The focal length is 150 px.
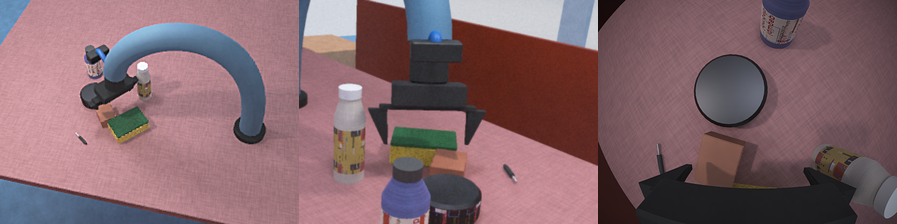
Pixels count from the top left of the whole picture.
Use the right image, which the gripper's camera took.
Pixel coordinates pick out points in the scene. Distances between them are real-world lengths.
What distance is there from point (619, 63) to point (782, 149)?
1.106 feet

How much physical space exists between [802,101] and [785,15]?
112 millimetres

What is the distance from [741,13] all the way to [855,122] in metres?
0.25

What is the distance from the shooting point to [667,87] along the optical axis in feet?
0.64

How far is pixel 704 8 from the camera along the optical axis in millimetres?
198

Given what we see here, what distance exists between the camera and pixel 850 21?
0.614 ft

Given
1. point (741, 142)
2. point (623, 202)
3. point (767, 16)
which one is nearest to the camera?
point (767, 16)

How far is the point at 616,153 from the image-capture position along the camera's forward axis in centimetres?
19.6

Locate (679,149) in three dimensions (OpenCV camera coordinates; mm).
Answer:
(-98, 54, 191)

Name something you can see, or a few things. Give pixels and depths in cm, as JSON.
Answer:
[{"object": "bottle", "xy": [859, 177], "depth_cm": 8.4}, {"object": "can", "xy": [730, 90], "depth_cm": 15.5}, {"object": "plug", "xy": [659, 160], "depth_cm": 18.4}, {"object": "block", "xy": [718, 159], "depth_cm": 15.4}]

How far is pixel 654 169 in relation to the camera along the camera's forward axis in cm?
19.2

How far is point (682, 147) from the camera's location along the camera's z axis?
19.1 cm

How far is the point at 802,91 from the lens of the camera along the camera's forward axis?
0.19m

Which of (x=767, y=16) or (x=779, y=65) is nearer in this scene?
(x=767, y=16)

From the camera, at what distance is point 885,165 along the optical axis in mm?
175

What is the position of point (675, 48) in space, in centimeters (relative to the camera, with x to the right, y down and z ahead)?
(-11.5, -10.1, 19.7)

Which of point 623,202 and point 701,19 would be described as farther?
point 623,202

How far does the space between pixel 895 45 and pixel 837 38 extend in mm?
189
